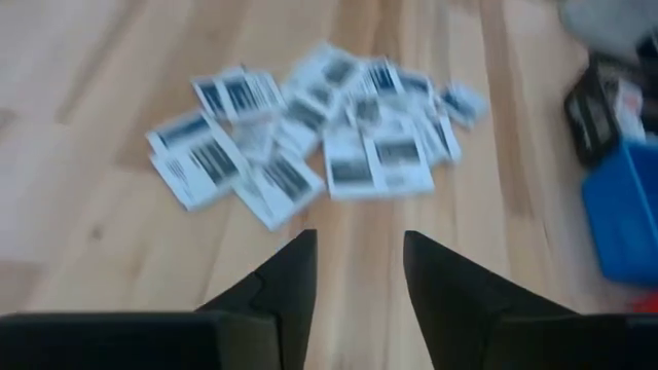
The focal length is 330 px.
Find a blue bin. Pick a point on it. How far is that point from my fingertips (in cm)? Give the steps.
Where the fingertips would meet: pixel (361, 242), depth ≈ 10.9 cm
Blue bin: pixel (620, 186), depth ≈ 26.6 cm
Ahead = object depth − fingertip depth = 26.6 − 10.9 = 15.7 cm
Right of the fingertips ≈ 22.4 cm
Down from the fingertips ≈ -1.8 cm
Total distance = √(ahead² + right² + down²) = √(15.7² + 22.4² + (-1.8)²) = 27.4 cm
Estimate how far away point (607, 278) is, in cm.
27.4
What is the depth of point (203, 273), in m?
0.216
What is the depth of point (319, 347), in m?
0.210
